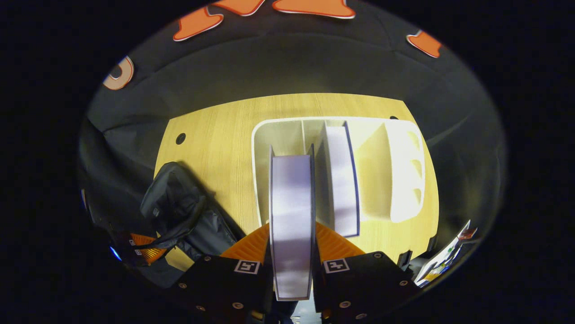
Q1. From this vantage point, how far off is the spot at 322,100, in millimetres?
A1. Approximately 469 millimeters.

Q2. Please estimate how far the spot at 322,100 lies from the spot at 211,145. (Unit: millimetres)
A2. Straight line: 437 millimeters.

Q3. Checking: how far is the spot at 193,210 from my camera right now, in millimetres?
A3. It's roughly 320 millimeters from the lens.

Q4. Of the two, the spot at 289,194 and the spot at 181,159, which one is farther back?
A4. I'd go with the spot at 181,159.

